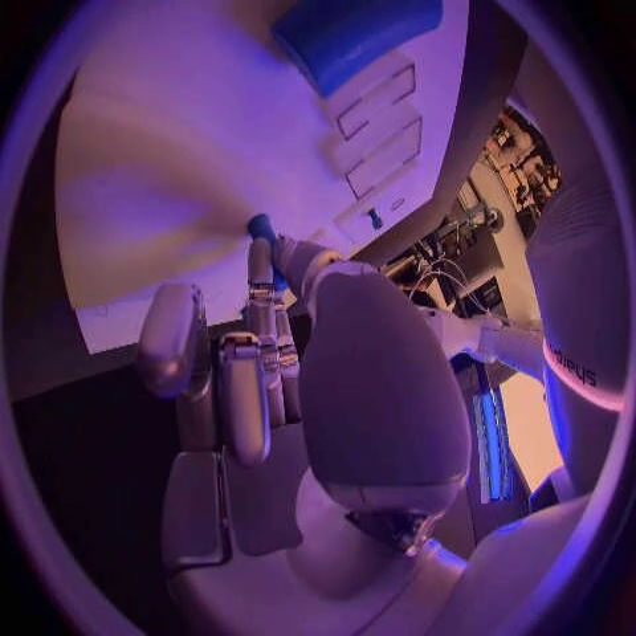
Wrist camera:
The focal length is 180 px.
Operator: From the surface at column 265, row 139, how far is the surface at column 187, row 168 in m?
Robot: Approx. 0.044 m
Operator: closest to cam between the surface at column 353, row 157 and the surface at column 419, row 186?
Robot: The surface at column 353, row 157
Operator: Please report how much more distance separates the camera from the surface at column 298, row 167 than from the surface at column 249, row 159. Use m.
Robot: Approx. 0.023 m
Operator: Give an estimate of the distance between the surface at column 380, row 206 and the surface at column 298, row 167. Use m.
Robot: Approx. 0.135 m
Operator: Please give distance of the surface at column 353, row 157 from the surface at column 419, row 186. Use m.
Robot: Approx. 0.175 m
